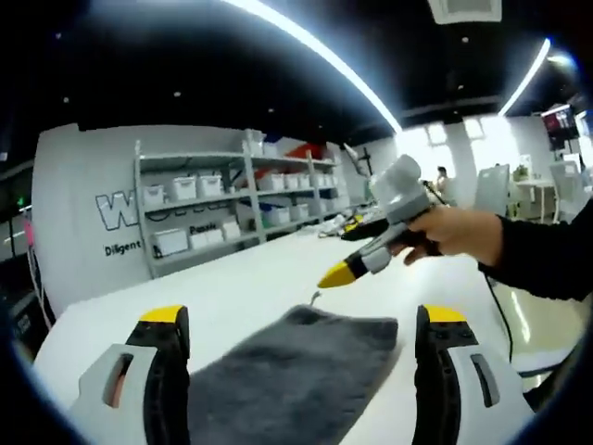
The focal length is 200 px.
Input: Based on this photo, what's the distance between the white worktop at pixel x=232, y=297 and the point at x=213, y=243? [cm] Use a full sentence.
Output: Measured point to point, the white worktop at pixel x=232, y=297 and the point at x=213, y=243 are 207 centimeters apart.
Input: Estimate how far from the lens the white worktop at pixel x=232, y=297 is. [cm] Use a full sentence.
Output: The range from the camera to the white worktop at pixel x=232, y=297 is 50 centimeters.
Input: The point at x=330, y=202 and the point at x=178, y=199: which of them is farther from the lens? Use a full sentence.
Output: For the point at x=330, y=202 versus the point at x=178, y=199, the deeper object is the point at x=330, y=202.
Input: What's the depth to the point at x=437, y=260? [cm] Use a full sentence.
Output: In this image, the depth of the point at x=437, y=260 is roughly 43 centimeters.
